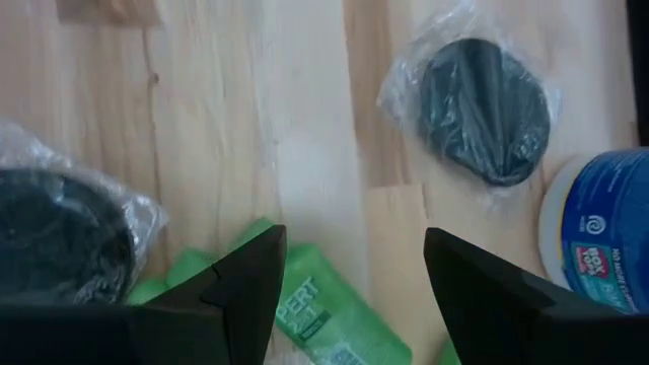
what's the real distance the point at (104, 294) to the bright green bottle at pixel (322, 316)
Tell me briefly. Answer: Roughly 91 mm.
Range to the point at (503, 155)? Tell me briefly. Answer: It's about 196 mm away.
How far is the bright green bottle at pixel (322, 316) from where the picture was taken? Tell me briefly. Answer: Approximately 143 mm.
So how far away from us is the point at (115, 301) in this picture? Tell me briefly. Answer: I'd estimate 135 mm.
